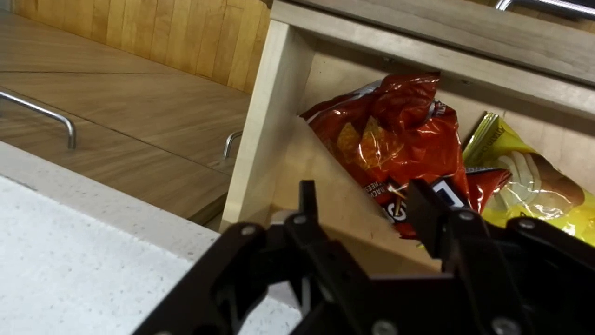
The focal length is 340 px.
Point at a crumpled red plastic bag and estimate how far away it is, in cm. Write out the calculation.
Position in the image: (400, 140)
Endpoints: (352, 177), (455, 113)
Span in pixels = √((455 - 352)² + (177 - 113)²) = 121 px
True span ≈ 8.3 cm
Depth = focal length × true span / span in pixels = 340 × 8.3 / 121 = 23.3 cm
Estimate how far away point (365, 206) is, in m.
0.334
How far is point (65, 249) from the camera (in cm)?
20.8
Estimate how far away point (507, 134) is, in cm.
26.6
